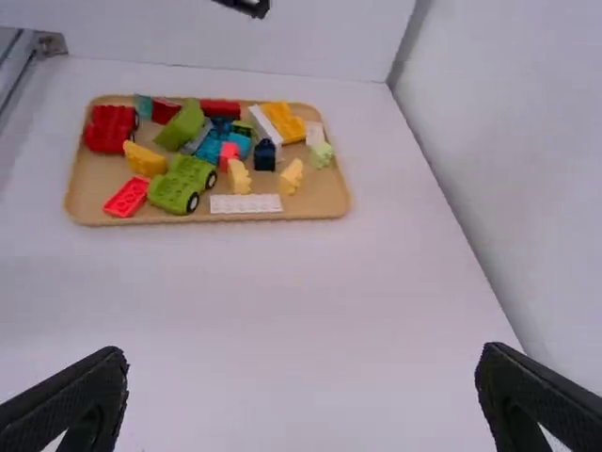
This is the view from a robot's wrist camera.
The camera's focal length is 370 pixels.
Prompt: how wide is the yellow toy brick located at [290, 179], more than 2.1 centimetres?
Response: Yep

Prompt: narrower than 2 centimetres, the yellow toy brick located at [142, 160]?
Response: Nope

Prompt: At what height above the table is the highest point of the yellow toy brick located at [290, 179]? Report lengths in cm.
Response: 3.3 centimetres

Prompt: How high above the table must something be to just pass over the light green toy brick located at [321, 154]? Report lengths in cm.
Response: 3.0 centimetres

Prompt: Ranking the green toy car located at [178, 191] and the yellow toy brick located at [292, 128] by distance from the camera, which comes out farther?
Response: The yellow toy brick

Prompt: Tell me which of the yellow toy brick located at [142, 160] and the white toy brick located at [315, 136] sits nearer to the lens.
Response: The yellow toy brick

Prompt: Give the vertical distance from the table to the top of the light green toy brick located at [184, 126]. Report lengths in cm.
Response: 6.1 centimetres

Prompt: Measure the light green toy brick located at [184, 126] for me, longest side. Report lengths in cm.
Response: 7.8 centimetres

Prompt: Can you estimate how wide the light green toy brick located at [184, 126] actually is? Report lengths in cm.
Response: 4.0 centimetres

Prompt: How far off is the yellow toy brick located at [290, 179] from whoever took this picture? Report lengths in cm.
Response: 52.1 centimetres

